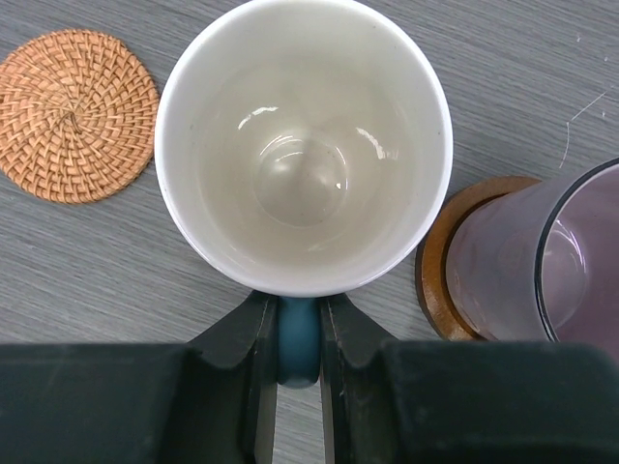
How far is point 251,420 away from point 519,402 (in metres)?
0.044

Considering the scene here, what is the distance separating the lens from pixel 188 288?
21.4 cm

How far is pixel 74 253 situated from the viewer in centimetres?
21.2

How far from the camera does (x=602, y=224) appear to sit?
0.607 ft

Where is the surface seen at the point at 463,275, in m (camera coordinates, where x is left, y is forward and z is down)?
(-0.079, 0.187, 0.019)

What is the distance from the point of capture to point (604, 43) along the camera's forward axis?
0.234 metres

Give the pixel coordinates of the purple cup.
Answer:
(542,261)

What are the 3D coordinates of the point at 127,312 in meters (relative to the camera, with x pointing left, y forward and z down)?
(0.099, 0.212, 0.043)

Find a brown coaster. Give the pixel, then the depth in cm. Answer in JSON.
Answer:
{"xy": [437, 261], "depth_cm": 21.1}

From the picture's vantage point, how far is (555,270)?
20.9 centimetres

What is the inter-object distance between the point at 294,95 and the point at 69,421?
0.126 m

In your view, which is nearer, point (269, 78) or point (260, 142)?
point (269, 78)

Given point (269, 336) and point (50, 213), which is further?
point (50, 213)

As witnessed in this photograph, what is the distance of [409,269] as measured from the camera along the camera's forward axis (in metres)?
0.221

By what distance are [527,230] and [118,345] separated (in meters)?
0.142

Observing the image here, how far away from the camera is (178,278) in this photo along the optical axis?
214 millimetres

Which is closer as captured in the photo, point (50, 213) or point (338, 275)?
point (338, 275)

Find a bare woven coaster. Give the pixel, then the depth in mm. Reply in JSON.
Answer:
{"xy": [75, 114], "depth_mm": 210}

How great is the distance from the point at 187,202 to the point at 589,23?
0.275m

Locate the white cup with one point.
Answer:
(303,145)

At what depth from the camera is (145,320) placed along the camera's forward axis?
21.2cm
